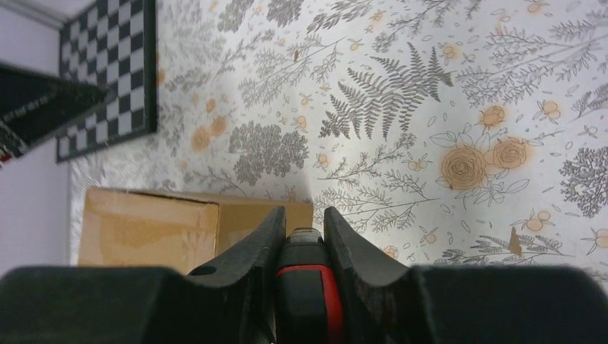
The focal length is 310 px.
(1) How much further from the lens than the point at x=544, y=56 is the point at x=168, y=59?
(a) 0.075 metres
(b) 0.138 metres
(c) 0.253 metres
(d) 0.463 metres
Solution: (c) 0.253 metres
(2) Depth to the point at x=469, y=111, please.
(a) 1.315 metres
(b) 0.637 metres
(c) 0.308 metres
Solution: (c) 0.308 metres
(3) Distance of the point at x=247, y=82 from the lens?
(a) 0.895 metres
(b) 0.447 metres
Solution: (b) 0.447 metres
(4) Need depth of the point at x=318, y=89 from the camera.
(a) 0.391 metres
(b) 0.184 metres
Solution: (a) 0.391 metres
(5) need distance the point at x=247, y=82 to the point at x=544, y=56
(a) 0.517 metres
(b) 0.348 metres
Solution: (b) 0.348 metres
